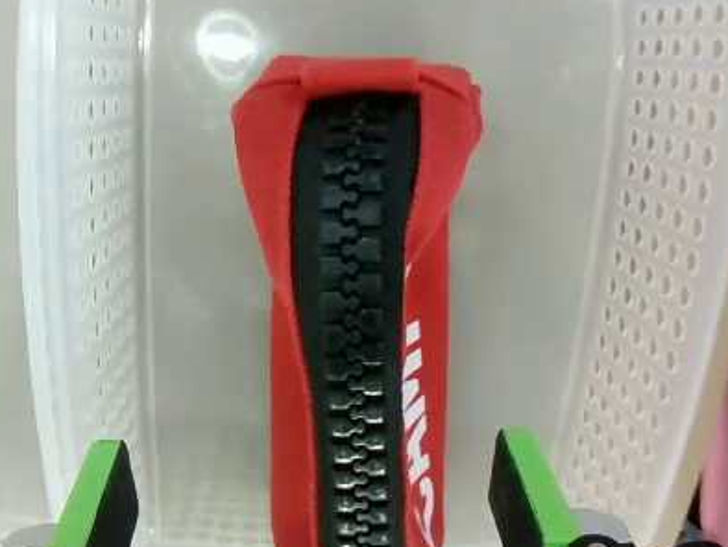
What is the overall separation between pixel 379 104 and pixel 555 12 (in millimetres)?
125

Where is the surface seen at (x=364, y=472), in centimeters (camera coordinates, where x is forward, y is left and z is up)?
(16.6, -0.1, -5.0)

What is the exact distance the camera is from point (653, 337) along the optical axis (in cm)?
22.7

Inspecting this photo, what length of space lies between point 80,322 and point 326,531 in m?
0.097

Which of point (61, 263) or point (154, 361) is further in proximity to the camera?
point (154, 361)

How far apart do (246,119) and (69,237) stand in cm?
6.5

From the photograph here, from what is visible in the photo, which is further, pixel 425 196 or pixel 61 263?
pixel 61 263

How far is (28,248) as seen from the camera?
0.574 ft

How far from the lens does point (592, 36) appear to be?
9.62 inches

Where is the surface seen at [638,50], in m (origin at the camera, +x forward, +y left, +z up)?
(0.234, -0.107, 0.084)

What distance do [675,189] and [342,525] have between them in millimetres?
156

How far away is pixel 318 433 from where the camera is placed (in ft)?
0.534

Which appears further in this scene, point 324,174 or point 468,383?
point 468,383

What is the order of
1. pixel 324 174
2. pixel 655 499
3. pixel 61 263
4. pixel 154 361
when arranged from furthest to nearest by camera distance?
pixel 154 361 > pixel 655 499 > pixel 61 263 > pixel 324 174

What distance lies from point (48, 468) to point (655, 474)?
0.683 ft

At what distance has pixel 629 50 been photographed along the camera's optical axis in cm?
24.0

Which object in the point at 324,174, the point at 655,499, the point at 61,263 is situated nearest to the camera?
the point at 324,174

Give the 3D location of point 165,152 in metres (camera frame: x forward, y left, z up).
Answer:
(0.243, 0.075, 0.046)

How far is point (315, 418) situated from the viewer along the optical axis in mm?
162

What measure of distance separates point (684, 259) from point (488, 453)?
0.127 m

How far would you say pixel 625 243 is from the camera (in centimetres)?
24.4

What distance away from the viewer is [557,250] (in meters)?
0.266

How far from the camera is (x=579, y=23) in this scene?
0.243m
